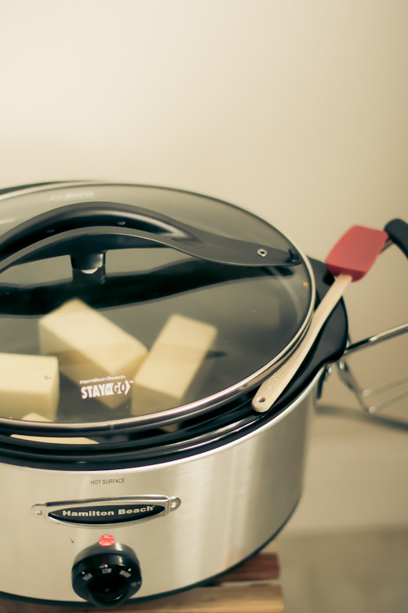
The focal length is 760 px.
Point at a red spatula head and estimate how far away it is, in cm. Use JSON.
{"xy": [356, 252], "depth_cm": 76.6}
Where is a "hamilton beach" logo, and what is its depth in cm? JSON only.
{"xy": [107, 513], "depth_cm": 61.1}
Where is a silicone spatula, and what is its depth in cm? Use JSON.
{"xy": [345, 273], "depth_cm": 75.1}
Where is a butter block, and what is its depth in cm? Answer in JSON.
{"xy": [90, 346], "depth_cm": 64.2}
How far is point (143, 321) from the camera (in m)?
0.671
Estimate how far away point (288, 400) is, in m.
0.632
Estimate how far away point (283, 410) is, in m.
0.628
